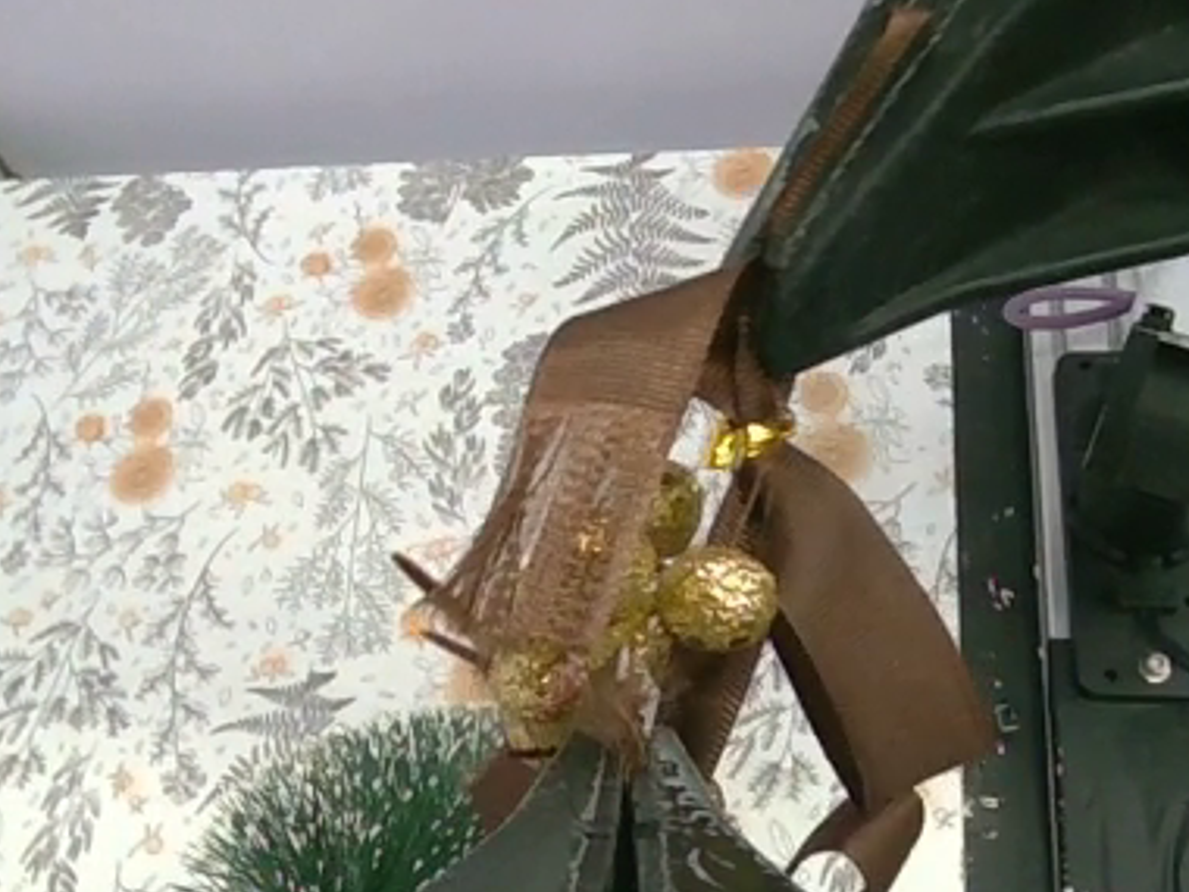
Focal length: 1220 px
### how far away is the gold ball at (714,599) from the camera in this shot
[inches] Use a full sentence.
The gold ball at (714,599) has a depth from the camera of 5.4 in.

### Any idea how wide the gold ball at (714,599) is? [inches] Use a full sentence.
Measured across, the gold ball at (714,599) comes to 0.5 in.

